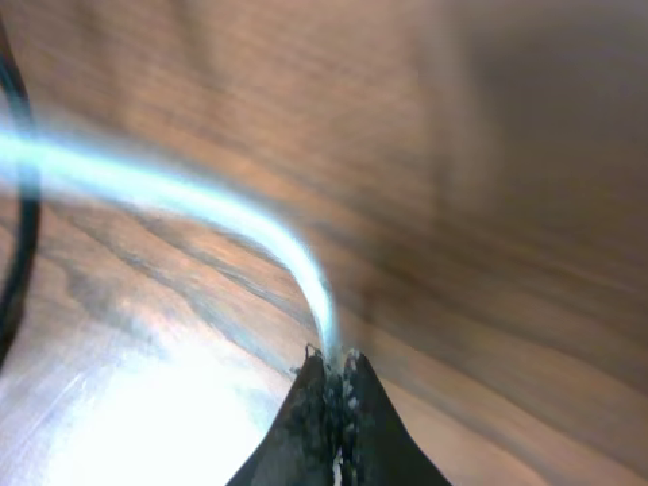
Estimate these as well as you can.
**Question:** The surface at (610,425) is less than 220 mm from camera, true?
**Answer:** yes

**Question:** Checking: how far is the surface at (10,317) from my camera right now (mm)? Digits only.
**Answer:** 151

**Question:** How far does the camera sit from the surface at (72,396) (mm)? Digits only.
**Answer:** 149

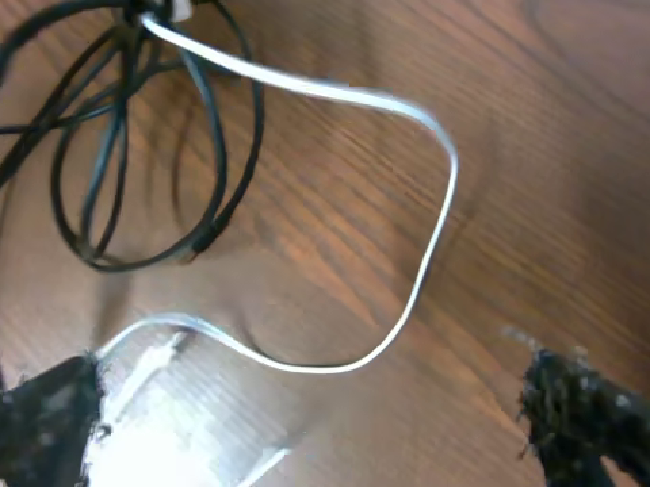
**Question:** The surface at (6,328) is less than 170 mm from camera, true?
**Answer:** no

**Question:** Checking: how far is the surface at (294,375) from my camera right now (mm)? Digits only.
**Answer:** 259

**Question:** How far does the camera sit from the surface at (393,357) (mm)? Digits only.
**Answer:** 260

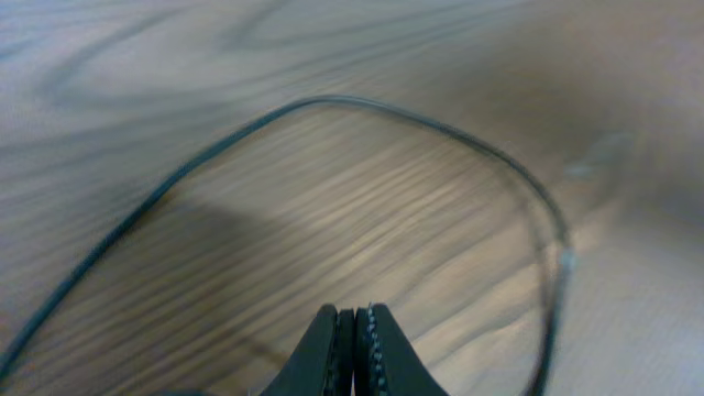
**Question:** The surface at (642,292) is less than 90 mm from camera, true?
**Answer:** no

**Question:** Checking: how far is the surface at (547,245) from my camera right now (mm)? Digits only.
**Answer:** 221

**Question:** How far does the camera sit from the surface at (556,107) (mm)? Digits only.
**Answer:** 286

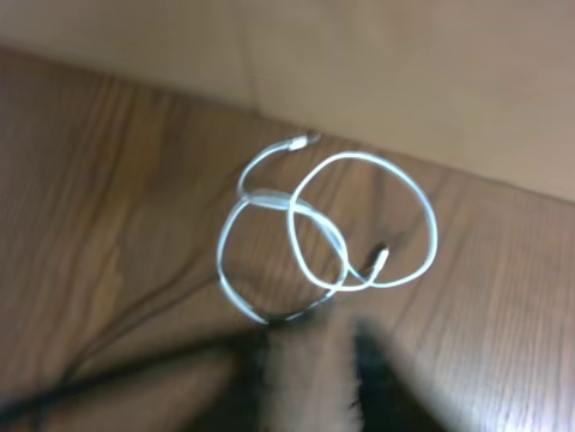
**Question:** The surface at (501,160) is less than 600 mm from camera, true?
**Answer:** yes

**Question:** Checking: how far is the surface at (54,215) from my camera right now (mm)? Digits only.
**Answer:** 354

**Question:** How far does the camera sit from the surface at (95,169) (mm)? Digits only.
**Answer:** 360

